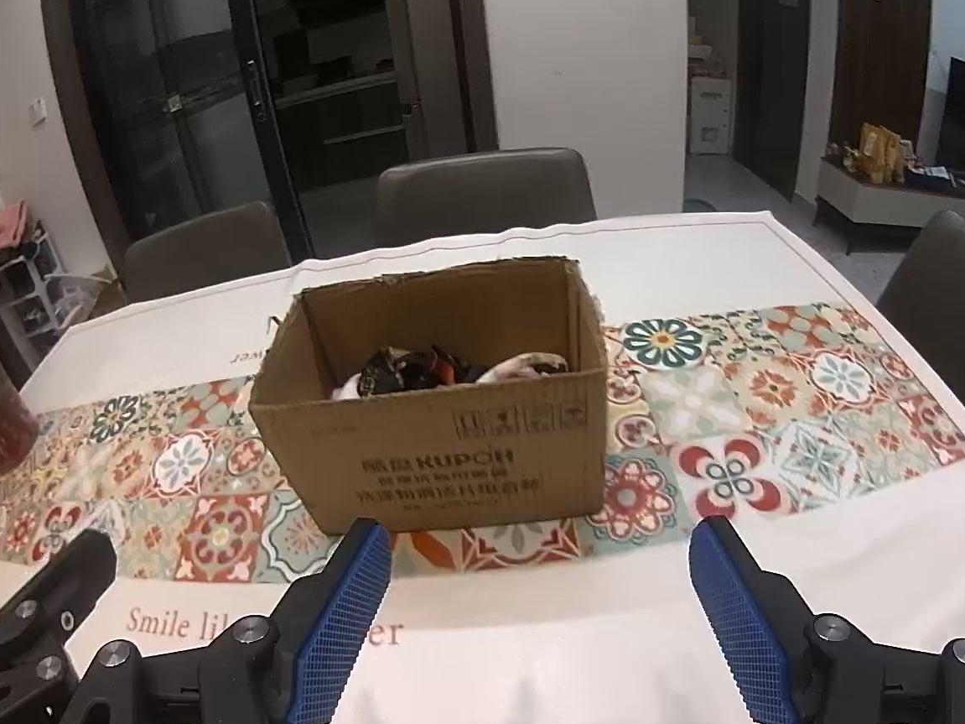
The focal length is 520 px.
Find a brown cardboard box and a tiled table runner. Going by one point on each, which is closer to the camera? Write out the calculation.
Brown cardboard box: pixel (515, 450), depth ≈ 34.0 cm
Tiled table runner: pixel (785, 408), depth ≈ 47.9 cm
Comparison: 34.0 < 47.9
Closer: brown cardboard box
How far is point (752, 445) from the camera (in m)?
0.448
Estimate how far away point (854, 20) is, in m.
1.743
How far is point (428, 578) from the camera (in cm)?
37.3
